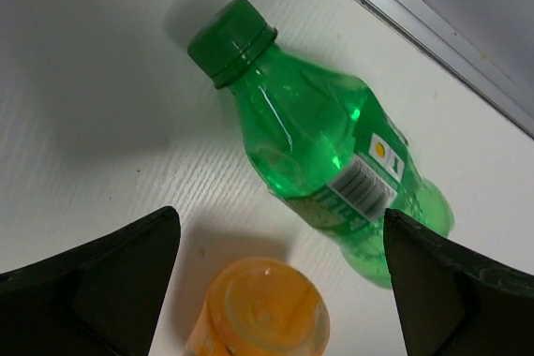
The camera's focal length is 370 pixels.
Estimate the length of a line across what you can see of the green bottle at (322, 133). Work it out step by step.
Actual size ≈ 5.9 cm
Endpoints: (266, 184), (371, 90)
Apparent size = √((371 − 266)² + (184 − 90)²) = 141 px
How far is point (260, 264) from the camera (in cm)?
19.1
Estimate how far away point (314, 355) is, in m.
0.17
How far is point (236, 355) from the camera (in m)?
0.15
